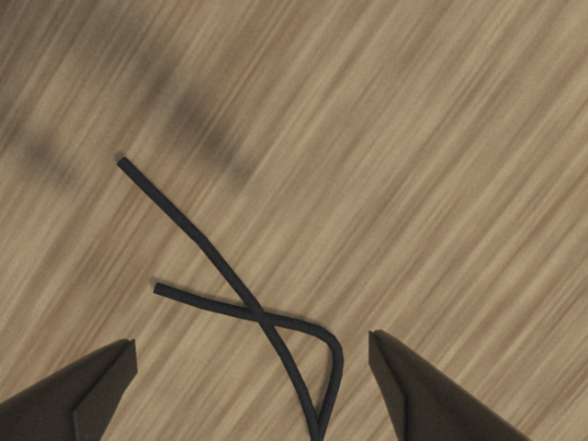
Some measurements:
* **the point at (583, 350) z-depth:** 20 cm
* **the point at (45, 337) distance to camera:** 20 cm
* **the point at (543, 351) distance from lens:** 20 cm
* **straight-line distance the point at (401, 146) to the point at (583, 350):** 14 cm
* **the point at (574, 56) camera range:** 18 cm
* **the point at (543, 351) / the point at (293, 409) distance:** 13 cm
